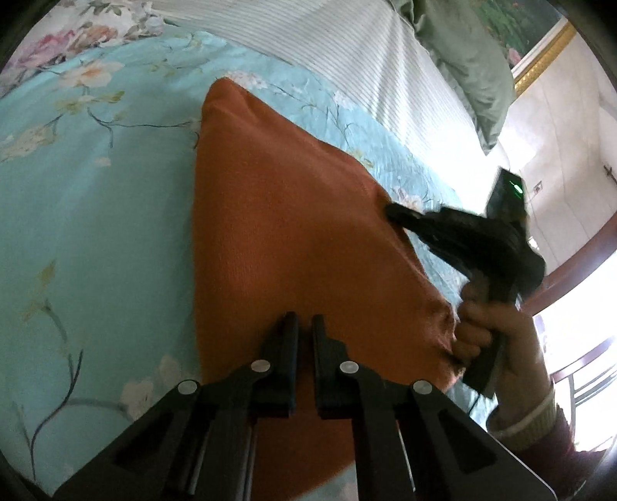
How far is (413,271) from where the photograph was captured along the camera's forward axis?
0.21 metres

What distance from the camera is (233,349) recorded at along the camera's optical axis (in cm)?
9.1

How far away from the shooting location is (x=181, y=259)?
127mm

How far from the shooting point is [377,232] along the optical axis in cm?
20.4

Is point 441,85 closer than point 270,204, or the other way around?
point 270,204

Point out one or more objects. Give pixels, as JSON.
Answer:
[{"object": "green pillow", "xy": [467, 65]}, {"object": "light-blue floral bedspread", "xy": [88, 216]}]

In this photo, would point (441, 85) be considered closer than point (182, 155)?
No

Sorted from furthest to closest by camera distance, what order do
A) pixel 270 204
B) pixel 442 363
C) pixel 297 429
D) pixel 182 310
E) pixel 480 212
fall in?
pixel 480 212
pixel 442 363
pixel 270 204
pixel 182 310
pixel 297 429

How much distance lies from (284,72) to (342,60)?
14.0 cm

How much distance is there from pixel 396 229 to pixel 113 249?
0.24 m

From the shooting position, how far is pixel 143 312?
3.88 inches

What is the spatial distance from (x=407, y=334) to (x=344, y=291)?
0.216 feet

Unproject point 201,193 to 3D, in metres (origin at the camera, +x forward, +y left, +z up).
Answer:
(0.121, 0.059, 0.032)

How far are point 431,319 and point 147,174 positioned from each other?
261 mm

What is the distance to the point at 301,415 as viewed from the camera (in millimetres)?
90

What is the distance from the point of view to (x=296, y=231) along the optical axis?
5.69 inches

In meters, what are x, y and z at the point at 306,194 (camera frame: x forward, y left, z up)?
(0.170, 0.001, 0.041)

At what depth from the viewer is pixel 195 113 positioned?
0.20 metres
